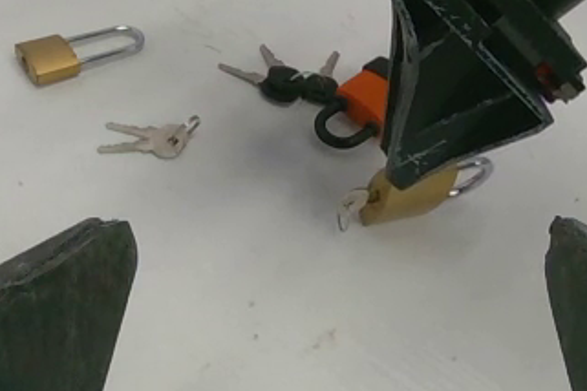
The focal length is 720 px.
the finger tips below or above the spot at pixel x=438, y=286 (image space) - Above
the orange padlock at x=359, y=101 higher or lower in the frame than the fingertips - Higher
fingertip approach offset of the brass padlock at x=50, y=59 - 21.3 centimeters
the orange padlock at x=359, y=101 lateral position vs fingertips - Right: 1.2 centimeters
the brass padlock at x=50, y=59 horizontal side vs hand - Left
